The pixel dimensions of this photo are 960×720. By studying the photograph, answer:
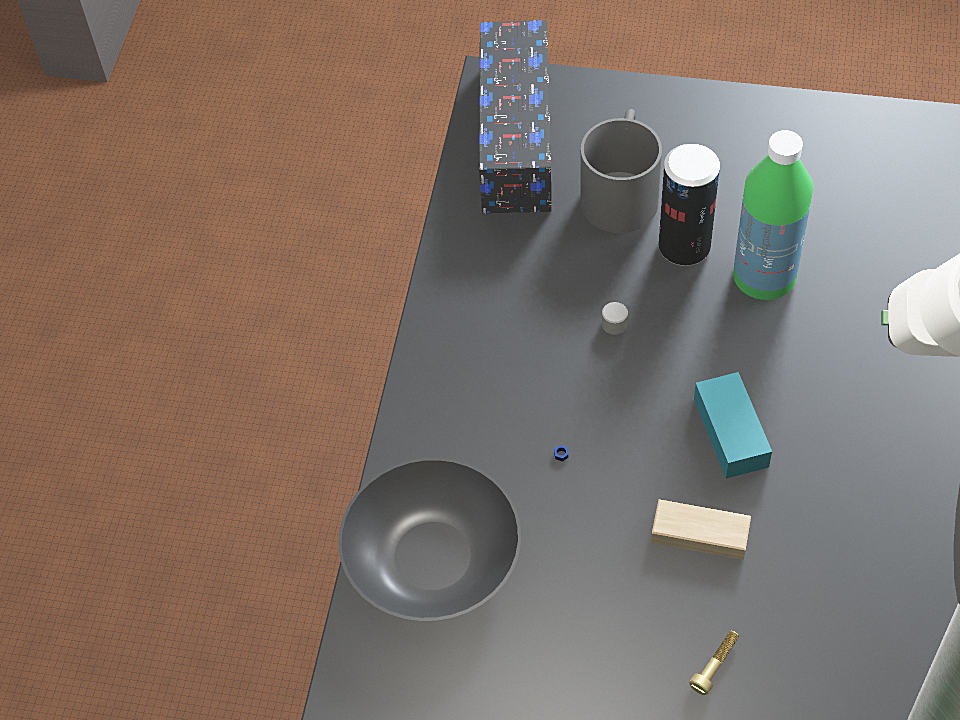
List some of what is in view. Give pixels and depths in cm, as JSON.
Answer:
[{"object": "cylinder", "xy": [614, 318], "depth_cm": 164.3}, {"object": "bowl", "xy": [429, 539], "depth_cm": 153.8}]

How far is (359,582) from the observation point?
148.7 cm

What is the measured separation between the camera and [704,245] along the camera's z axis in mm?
1679

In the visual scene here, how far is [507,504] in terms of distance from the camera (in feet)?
4.976

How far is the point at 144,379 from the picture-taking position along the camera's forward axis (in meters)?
2.711

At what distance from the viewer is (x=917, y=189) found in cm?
174.3

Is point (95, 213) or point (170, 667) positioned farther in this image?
point (95, 213)

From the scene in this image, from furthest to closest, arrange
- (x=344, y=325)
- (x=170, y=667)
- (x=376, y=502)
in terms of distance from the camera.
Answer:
(x=344, y=325) > (x=170, y=667) > (x=376, y=502)

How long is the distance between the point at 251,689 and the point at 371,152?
101.2 centimetres

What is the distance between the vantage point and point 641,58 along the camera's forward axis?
305.1cm

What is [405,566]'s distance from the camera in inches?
60.00

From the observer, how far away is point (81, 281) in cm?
282.7

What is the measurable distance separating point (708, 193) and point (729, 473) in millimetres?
270

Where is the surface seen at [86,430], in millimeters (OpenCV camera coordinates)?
(-625, 112, 2662)

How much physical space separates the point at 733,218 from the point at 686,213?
0.122 metres

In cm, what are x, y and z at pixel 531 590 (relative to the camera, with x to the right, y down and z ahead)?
(4.6, 20.8, 150.9)

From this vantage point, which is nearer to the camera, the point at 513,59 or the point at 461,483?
the point at 461,483

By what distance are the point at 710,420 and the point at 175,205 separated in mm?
1568
